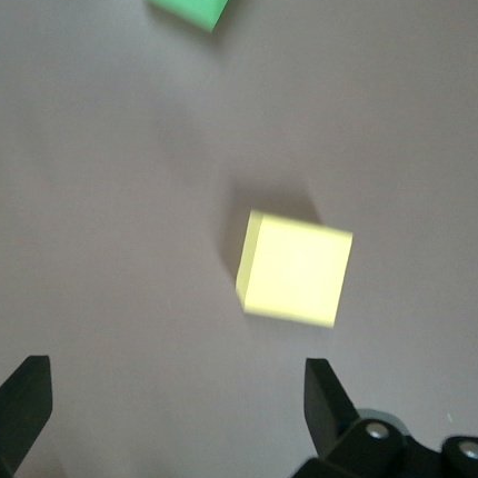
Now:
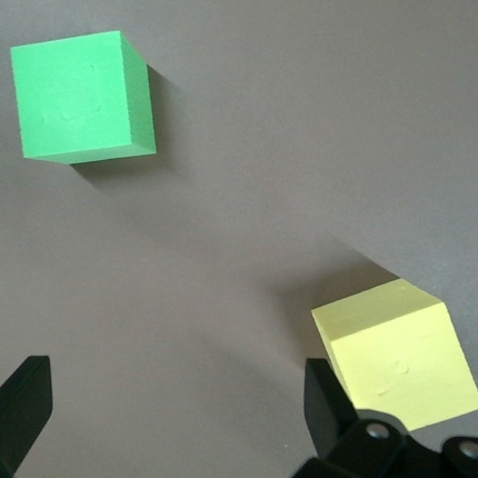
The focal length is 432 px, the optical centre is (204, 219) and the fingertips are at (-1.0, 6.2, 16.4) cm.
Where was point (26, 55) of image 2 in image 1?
out of view
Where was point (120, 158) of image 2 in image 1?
[184, 19]
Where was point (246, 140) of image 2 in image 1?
[281, 60]
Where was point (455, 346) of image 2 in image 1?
[339, 279]
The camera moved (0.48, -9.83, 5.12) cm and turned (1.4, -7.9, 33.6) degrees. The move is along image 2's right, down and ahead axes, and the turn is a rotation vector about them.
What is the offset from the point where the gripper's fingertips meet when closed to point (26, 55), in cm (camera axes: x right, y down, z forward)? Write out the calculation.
In image 1: out of view, so can't triangulate
Depth by eye ≈ 23.0 cm
Right of the camera = (x - centre x) × depth / focal length = (26 - 204) × 23.0 / 432 = -9.5 cm
Down from the camera = (y - centre y) × depth / focal length = (55 - 219) × 23.0 / 432 = -8.7 cm
From the fingertips = (right, down, depth) - fingertips = (-9.5, -8.7, 23.0) - (-1.0, 6.2, 16.4) = (-8.5, -14.9, 6.6) cm
Would the fingertips close on that exact spot? no
